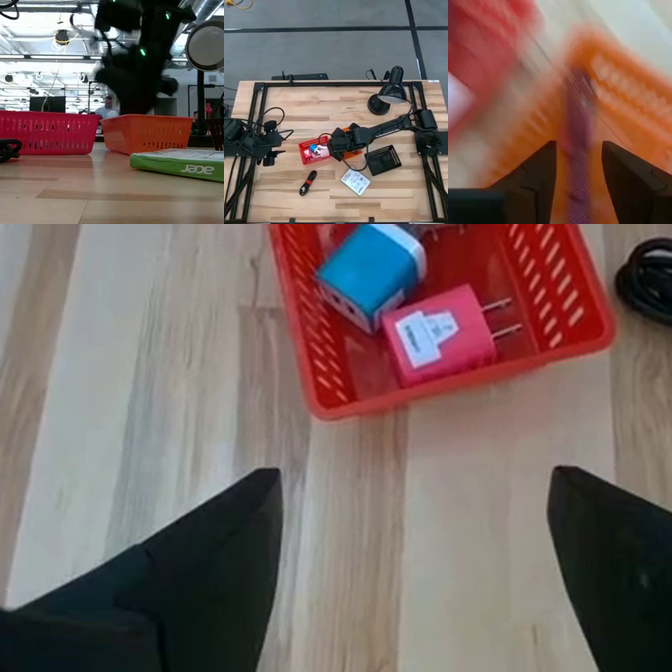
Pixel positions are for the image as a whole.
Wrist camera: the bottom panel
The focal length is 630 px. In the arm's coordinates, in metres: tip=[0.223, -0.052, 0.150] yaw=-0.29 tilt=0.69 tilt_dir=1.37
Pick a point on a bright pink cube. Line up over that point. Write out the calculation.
Bright pink cube: at (442, 339)
Going straight down, the gripper lands at: (419, 563)
Offset right in the picture ≈ 0.012 m
Offset up in the picture ≈ 0.086 m
Picture right, in the arm's axes = (cos(yaw), sin(yaw)) = (cos(-0.29), sin(-0.29)) = (0.958, -0.286)
Picture up, in the arm's axes = (-sin(yaw), cos(yaw)) = (0.286, 0.958)
Move = offset right × picture right + offset up × picture up = 0.012 × (0.958, -0.286) + 0.086 × (0.286, 0.958) = (0.036, 0.079) m
Target = tip + move = (0.223, -0.052) + (0.036, 0.079) = (0.259, 0.027) m
Length of the move = √(0.036² + 0.079²) = 0.087 m
Already lined up (within 0.02 m)? 0.087 ≥ 0.02, so no
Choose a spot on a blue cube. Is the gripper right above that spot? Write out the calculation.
Blue cube: at (370, 271)
Going straight down, the gripper lands at: (419, 563)
Offset right in the picture ≈ -0.018 m
Offset up in the picture ≈ 0.119 m
Picture right, in the arm's axes = (cos(yaw), sin(yaw)) = (cos(-0.29), sin(-0.29)) = (0.958, -0.286)
Picture up, in the arm's axes = (-sin(yaw), cos(yaw)) = (0.286, 0.958)
Move = offset right × picture right + offset up × picture up = -0.018 × (0.958, -0.286) + 0.119 × (0.286, 0.958) = (0.017, 0.119) m
Target = tip + move = (0.223, -0.052) + (0.017, 0.119) = (0.240, 0.067) m
Length of the move = √(0.017² + 0.119²) = 0.120 m
Lined up (within 0.02 m)? 0.120 ≥ 0.02, so no
